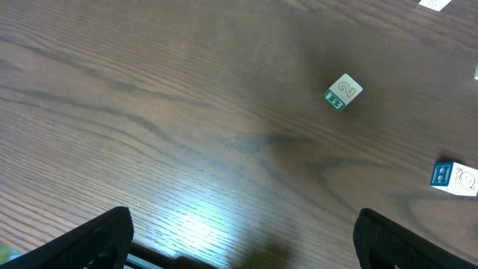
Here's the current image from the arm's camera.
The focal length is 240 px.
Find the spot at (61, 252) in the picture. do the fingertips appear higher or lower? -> higher
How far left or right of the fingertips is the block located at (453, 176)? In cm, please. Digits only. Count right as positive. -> 24.0
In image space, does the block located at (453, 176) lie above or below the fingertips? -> above
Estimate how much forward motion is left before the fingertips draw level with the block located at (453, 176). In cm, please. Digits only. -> 15.1
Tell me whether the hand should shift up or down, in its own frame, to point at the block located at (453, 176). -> down
